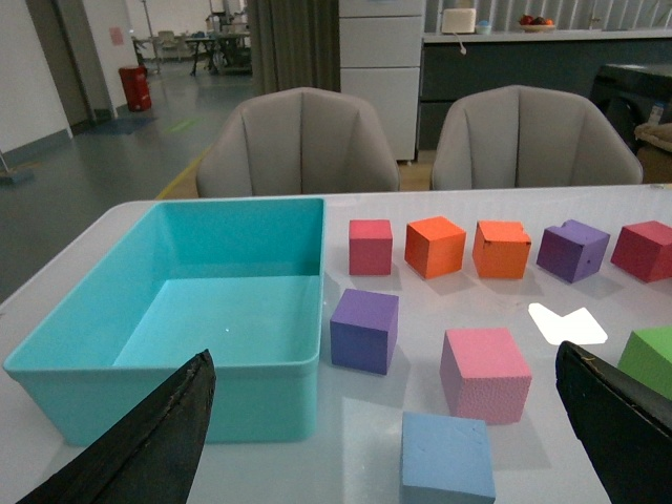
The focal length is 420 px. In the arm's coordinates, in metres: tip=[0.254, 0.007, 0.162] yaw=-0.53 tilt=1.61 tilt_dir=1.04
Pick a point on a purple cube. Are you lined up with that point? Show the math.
Purple cube: pixel (364, 330)
Spot straight below the gripper: below the picture
Offset right in the picture ≈ 0.024 m
Offset up in the picture ≈ 0.244 m
Picture right, in the arm's axes = (cos(yaw), sin(yaw)) = (cos(-0.53), sin(-0.53)) = (0.863, -0.506)
Picture up, in the arm's axes = (-sin(yaw), cos(yaw)) = (0.506, 0.863)
Move = offset right × picture right + offset up × picture up = 0.024 × (0.863, -0.506) + 0.244 × (0.506, 0.863) = (0.144, 0.198) m
Goal = tip + move = (0.254, 0.007) + (0.144, 0.198) = (0.398, 0.205) m
Length of the move = √(0.144² + 0.198²) = 0.245 m
Lined up (within 0.02 m)? 0.245 ≥ 0.02, so no
